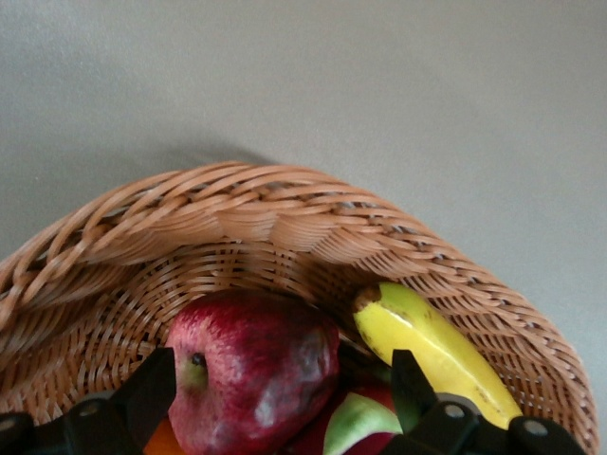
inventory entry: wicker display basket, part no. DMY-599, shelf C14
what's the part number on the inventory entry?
the part number is DMY-599.
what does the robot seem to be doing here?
reaching into a fruit basket
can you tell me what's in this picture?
a woven basket on a plain grey surface holds some fruit, including a dark red apple and a yellow banana, with black gripper fingers at the bottom edge.
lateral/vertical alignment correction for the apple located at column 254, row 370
Left: 0.9 cm, up: 1.2 cm.
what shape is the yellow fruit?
long and slightly curved
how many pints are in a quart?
two pints
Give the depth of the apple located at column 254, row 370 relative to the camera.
Approx. 13.9 cm.
